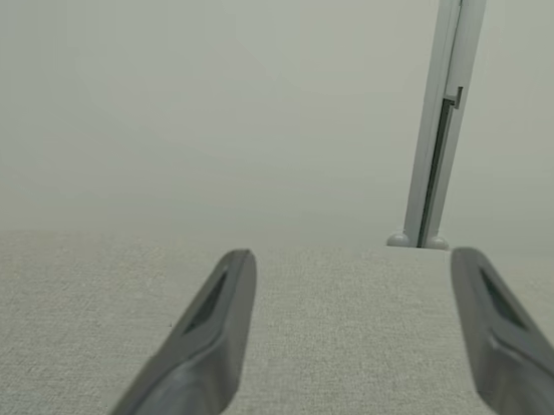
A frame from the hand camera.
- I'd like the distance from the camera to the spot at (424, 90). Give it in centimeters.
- 76.4 centimeters
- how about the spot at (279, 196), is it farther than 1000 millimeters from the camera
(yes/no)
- no
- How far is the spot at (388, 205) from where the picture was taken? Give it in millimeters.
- 839 millimeters
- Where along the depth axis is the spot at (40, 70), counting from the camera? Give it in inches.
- 31.7 inches
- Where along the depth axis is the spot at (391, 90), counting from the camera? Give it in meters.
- 0.770 meters
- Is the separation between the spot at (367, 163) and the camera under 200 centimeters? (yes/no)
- yes
